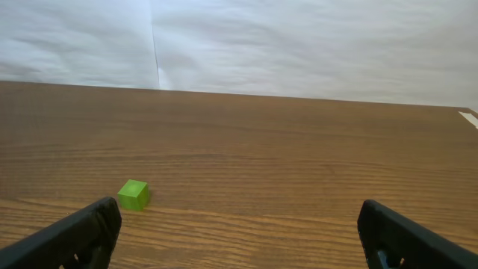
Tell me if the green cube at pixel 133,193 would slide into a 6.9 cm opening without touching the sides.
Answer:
Yep.
